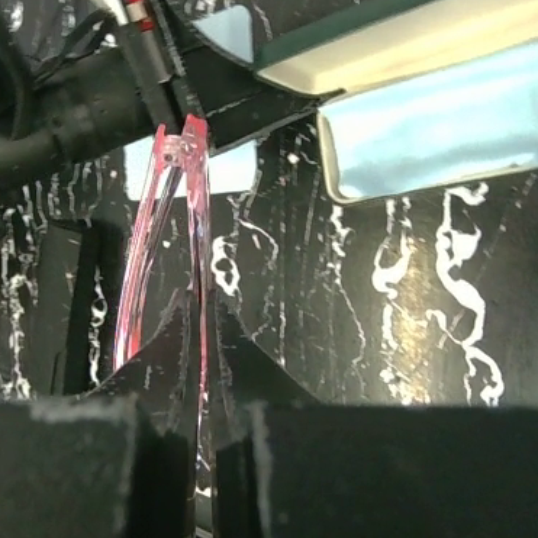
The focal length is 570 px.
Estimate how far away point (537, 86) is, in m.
0.279
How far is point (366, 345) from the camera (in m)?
0.353
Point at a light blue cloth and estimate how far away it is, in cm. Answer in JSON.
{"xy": [525, 106], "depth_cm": 28.3}
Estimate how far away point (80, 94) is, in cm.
31.5
